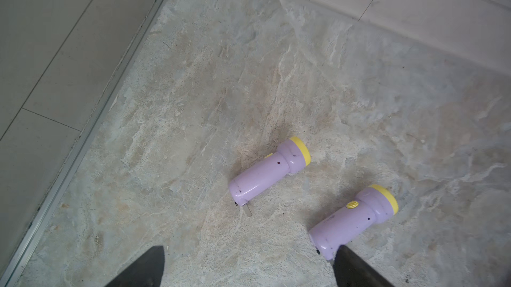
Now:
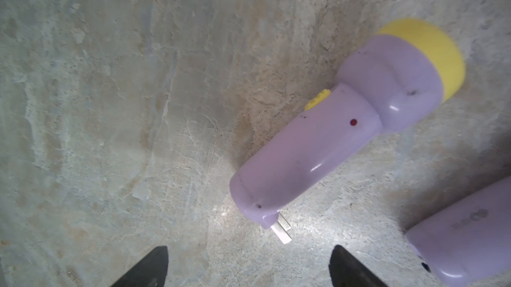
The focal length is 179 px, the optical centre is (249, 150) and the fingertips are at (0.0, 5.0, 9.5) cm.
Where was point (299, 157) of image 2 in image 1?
[259, 172]
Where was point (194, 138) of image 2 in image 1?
[213, 164]
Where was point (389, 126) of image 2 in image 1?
[291, 169]
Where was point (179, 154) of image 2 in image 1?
[203, 170]
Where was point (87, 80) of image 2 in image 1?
[172, 129]
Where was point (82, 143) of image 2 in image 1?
[155, 155]
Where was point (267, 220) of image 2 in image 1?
[242, 201]
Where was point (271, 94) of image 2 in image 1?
[251, 153]
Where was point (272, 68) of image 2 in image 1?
[253, 143]
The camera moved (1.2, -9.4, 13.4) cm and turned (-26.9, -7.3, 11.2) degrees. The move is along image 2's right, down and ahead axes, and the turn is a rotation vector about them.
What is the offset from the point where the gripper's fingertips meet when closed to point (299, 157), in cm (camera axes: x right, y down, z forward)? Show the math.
In image 1: (259, 172)
Lens distortion: small
With the camera's turn undone = (259, 172) rotated by (26.9, 7.3, -11.2) degrees = (279, 80)
Disparity in y = 80 - 157 = -77 px
Pixels from centre = 80 - 150 = -70 px
Depth = (focal length * move down - pixels from centre * move ahead) / disparity = (179 * (-9.4) - (-70) * 13.4) / (-77) = (-1682.6 - (-938)) / (-77) = -744.6 / (-77) = 9.7 cm
Right of the camera = (x - centre x) * depth / focal length = (299 - 249) * 9.7 / 179 = 2.7 cm
Down from the camera = (y - centre y) * depth / focal length = (157 - 150) * 9.7 / 179 = 0.4 cm
Offset = (right, down, depth) - fingertips = (2.7, 0.4, 9.7) - (0.0, 5.0, 9.5) = (2.7, -4.6, 0.2) cm
Between the fingers? no
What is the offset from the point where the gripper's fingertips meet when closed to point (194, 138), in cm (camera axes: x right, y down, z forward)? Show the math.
In image 1: (213, 164)
Lens distortion: small
With the camera's turn undone = (213, 164) rotated by (26.9, 7.3, -11.2) degrees = (230, 82)
Disparity in y = 82 - 138 = -56 px
Pixels from centre = 82 - 150 = -68 px
Depth = (focal length * move down - pixels from centre * move ahead) / disparity = (179 * (-9.4) - (-68) * 13.4) / (-56) = (-1682.6 - (-911.2)) / (-56) = -771.4 / (-56) = 13.8 cm
Right of the camera = (x - centre x) * depth / focal length = (194 - 249) * 13.8 / 179 = -4.2 cm
Down from the camera = (y - centre y) * depth / focal length = (138 - 150) * 13.8 / 179 = -0.9 cm
Offset = (right, down, depth) - fingertips = (-4.2, -0.9, 13.8) - (0.0, 5.0, 9.5) = (-4.2, -5.9, 4.3) cm
Between the fingers? no
